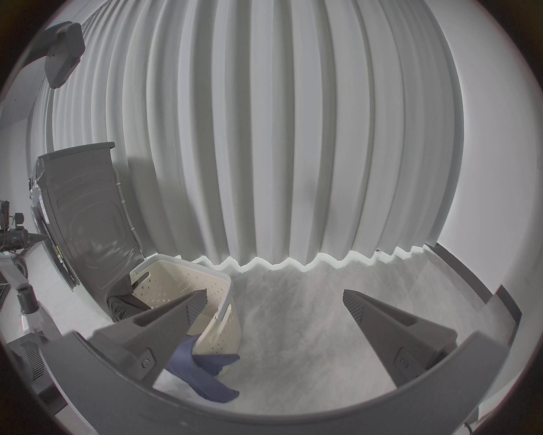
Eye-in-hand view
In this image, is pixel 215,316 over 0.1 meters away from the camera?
yep
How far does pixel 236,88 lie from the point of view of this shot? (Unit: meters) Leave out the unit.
0.51
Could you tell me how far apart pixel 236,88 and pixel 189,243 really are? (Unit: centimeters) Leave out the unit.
90
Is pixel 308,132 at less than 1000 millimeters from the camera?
yep
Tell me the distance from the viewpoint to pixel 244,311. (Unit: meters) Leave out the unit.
0.63
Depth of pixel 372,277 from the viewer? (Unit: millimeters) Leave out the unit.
761
